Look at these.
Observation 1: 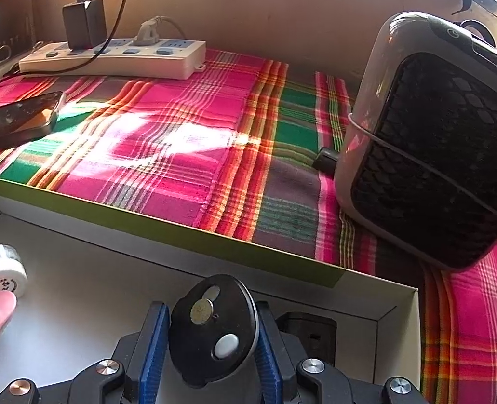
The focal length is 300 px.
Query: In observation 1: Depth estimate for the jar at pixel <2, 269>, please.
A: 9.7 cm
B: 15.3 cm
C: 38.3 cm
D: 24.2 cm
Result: A
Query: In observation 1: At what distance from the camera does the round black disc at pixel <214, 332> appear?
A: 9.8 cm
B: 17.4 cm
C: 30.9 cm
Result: A
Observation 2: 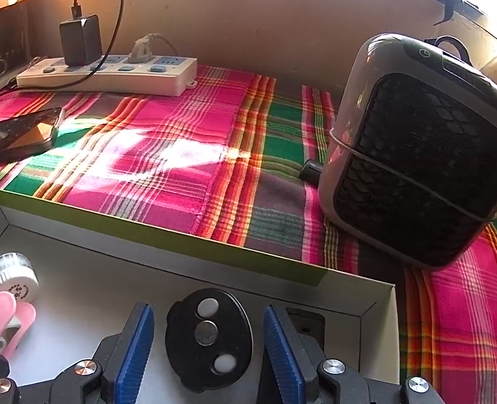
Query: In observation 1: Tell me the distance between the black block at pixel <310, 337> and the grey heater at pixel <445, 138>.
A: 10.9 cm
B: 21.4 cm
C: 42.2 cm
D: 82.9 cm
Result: A
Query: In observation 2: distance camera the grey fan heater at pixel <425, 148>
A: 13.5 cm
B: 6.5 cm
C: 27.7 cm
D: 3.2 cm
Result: A
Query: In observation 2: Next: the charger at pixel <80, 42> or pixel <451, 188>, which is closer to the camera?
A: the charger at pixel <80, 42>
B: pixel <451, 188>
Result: B
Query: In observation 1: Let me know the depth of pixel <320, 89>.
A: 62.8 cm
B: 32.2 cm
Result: B
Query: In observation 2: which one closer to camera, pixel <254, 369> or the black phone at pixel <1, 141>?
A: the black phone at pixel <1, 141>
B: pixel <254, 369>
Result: B
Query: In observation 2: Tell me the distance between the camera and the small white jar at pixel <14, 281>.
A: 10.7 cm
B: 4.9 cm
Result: A
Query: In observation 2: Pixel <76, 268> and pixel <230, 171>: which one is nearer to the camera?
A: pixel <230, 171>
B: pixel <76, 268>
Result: B
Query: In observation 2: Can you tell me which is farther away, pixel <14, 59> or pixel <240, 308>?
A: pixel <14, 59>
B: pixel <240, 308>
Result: A
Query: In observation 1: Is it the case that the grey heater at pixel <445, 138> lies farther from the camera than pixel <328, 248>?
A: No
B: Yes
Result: A
